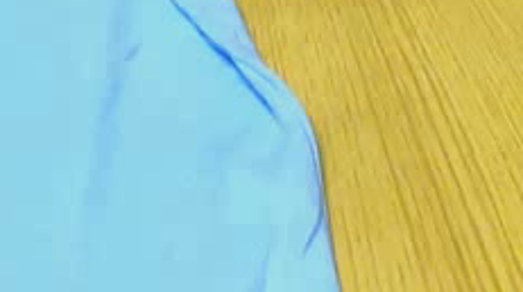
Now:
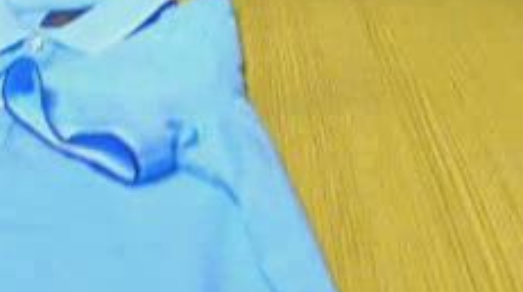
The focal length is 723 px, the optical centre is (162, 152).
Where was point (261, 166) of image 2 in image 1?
out of view
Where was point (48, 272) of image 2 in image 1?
out of view
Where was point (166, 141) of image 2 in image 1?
out of view
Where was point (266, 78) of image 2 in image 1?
out of view
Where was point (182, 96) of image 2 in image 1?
out of view
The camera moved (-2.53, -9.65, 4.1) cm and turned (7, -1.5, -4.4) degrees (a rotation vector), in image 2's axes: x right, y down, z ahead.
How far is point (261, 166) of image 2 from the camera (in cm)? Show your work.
In image 1: out of view, so can't triangulate
Estimated depth ≈ 35.3 cm
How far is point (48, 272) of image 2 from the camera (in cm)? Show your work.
In image 1: out of view, so can't triangulate
Estimated depth ≈ 31.9 cm
